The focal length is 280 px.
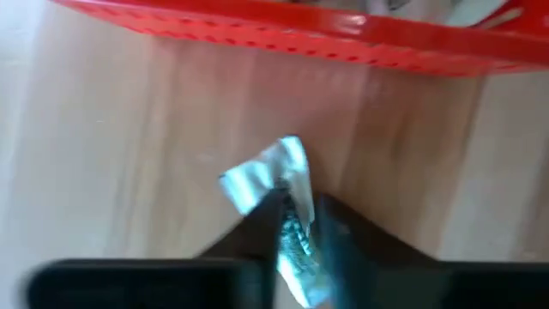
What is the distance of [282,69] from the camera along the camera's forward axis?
10.4 centimetres

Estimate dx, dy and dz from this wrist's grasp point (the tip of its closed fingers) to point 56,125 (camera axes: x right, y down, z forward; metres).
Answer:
(-0.098, -0.032, 0.000)

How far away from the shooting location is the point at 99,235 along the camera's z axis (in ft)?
0.368

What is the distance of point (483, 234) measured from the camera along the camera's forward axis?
10.4 cm

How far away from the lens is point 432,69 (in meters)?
0.092

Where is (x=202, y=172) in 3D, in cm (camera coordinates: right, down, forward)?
(-2.9, 0.6, 10.8)

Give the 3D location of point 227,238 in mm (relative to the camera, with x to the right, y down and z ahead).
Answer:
(-12, 20, 70)

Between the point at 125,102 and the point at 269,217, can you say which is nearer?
the point at 269,217

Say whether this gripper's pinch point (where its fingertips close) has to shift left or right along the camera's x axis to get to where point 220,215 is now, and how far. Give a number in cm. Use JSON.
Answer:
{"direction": "left", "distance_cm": 3.2}

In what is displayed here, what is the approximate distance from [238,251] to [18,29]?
0.126m

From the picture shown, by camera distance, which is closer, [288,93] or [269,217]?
[269,217]

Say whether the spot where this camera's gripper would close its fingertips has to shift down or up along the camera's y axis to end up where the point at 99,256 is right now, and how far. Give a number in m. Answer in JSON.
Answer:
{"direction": "down", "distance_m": 0.021}

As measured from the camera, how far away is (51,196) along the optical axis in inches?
4.41

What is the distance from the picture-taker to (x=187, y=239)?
0.110 m

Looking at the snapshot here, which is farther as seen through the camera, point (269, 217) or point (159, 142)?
point (159, 142)

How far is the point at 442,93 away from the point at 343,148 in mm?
41

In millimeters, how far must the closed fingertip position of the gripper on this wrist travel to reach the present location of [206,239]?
40

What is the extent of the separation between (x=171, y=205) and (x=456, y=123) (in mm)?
113

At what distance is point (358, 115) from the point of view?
0.340 feet

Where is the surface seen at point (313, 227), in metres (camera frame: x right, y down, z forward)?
(0.014, 0.026, 0.102)

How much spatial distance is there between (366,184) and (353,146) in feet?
0.051

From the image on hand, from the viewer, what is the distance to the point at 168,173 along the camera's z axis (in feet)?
0.357

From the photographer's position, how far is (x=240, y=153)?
0.107m

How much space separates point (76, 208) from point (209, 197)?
0.055 m

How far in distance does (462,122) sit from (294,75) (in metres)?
0.065
